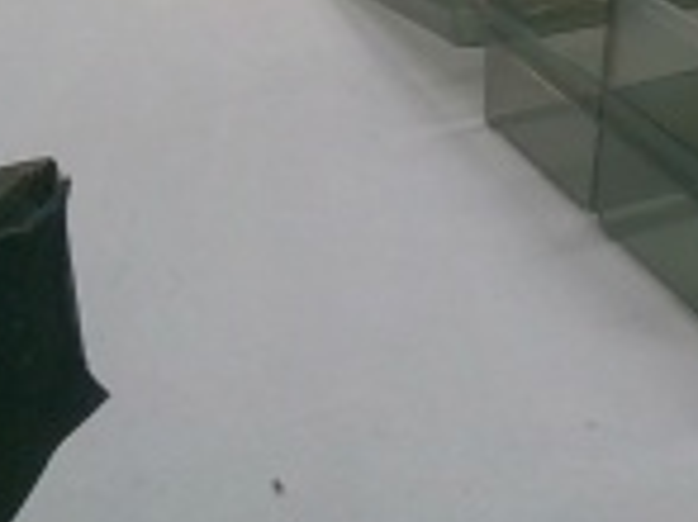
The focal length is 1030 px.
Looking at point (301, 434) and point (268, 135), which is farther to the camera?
point (268, 135)

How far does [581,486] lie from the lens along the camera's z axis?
0.683 feet

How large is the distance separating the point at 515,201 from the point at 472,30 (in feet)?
0.251

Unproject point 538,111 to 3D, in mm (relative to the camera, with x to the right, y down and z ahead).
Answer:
(55, -43, 288)

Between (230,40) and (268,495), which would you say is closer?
(268,495)

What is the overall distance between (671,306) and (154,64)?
199mm

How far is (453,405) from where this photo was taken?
0.748ft

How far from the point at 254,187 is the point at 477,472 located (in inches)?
4.69

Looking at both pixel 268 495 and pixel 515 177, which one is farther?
pixel 515 177

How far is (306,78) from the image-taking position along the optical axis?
0.350 meters

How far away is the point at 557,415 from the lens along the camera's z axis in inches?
8.81

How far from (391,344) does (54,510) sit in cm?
8.0

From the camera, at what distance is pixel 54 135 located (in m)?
0.323

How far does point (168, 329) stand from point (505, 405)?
0.268ft

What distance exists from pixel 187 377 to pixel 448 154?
0.113 metres

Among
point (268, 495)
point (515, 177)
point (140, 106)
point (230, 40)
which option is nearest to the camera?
point (268, 495)

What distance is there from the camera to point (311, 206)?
11.42 inches

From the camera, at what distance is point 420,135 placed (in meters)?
0.318

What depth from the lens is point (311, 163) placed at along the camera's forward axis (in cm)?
30.8

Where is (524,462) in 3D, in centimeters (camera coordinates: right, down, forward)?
(3.7, 4.2, 21.4)

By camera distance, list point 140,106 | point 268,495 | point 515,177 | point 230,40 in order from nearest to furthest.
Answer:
1. point 268,495
2. point 515,177
3. point 140,106
4. point 230,40

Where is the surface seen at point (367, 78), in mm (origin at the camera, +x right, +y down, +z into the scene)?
(7, -62, 349)

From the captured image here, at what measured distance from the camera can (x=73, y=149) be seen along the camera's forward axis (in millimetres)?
318
